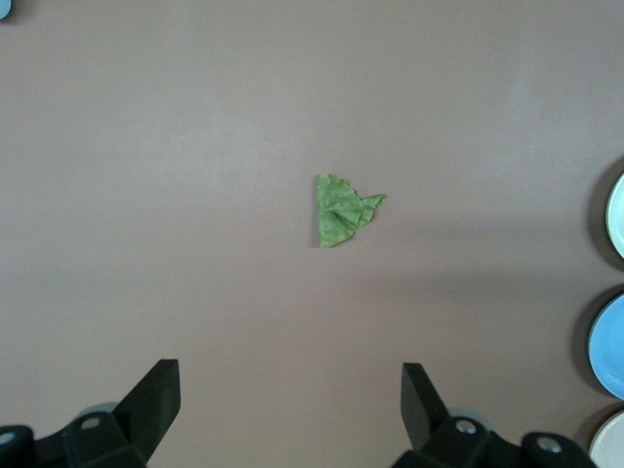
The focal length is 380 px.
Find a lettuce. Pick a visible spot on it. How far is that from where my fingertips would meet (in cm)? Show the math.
Where the fingertips would meet: pixel (291, 381), depth: about 16.4 cm
Lettuce: pixel (342, 209), depth: about 58.4 cm
Forward = object depth - fingertip depth = 58.4 - 16.4 = 42.0 cm
Right of the fingertips: about 5.3 cm
Down from the fingertips: about -10.7 cm
Straight-line distance = sqrt(forward^2 + right^2 + down^2) = sqrt(42.0^2 + 5.3^2 + (-10.7)^2) = 43.7 cm
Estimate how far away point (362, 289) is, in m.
0.608
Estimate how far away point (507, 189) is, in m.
0.575
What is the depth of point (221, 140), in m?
0.593
